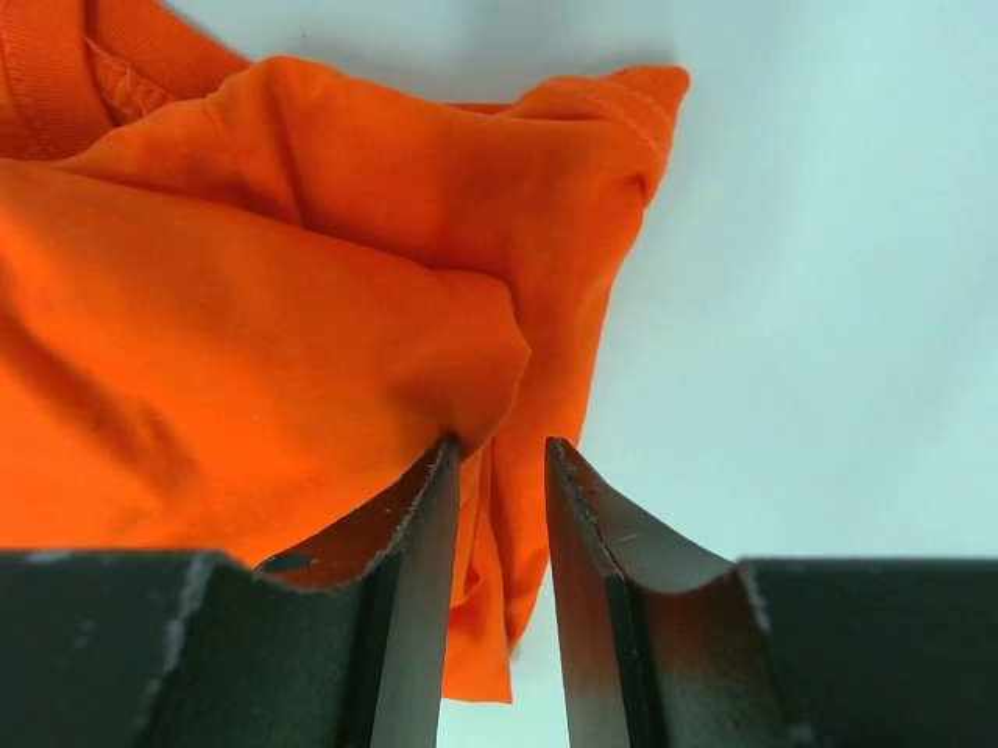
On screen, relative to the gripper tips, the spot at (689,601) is lower.
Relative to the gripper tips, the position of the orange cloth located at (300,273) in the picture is higher.
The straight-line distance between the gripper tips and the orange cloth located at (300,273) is 6 centimeters.
